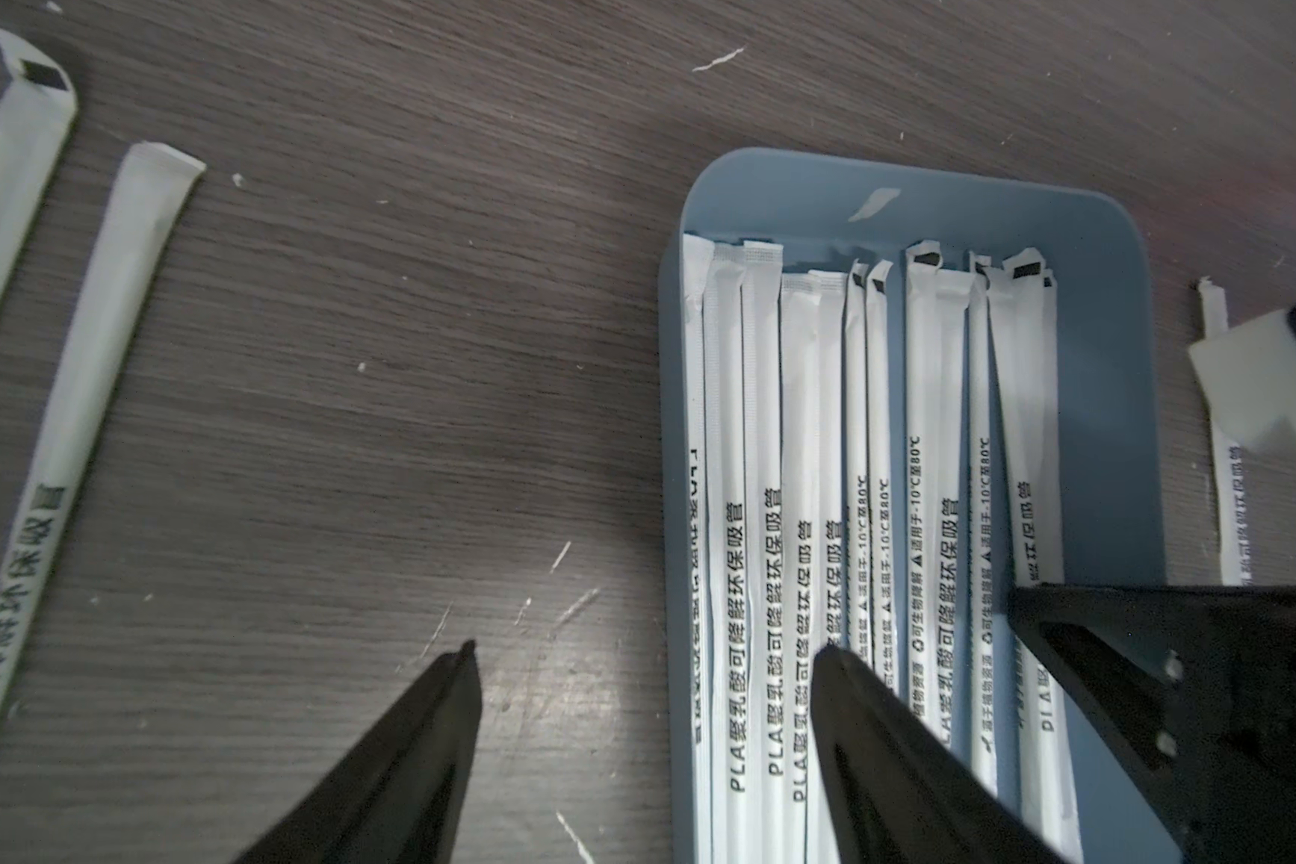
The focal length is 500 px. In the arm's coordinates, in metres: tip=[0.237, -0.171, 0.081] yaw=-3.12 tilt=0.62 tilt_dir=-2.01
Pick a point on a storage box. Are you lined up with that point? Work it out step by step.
Storage box: at (765, 193)
Spot straight below the gripper: (565, 585)
Gap right in the image ~ 0.059 m
Gap up in the image ~ 0.118 m
Image right, in the arm's axes = (cos(yaw), sin(yaw)) = (cos(-3.12), sin(-3.12)) = (-1.000, -0.022)
Image up, in the arm's axes = (-sin(yaw), cos(yaw)) = (0.022, -1.000)
Move = gap right * image right + gap up * image up = 0.059 * (-1.000, -0.022) + 0.118 * (0.022, -1.000) = (-0.056, -0.119) m
Goal = tip + move = (0.237, -0.171) + (-0.056, -0.119) = (0.181, -0.290) m
Length of the move = sqrt((-0.056)**2 + (-0.119)**2) = 0.132 m
Lined up (within 0.02 m)? 0.132 >= 0.02, so no
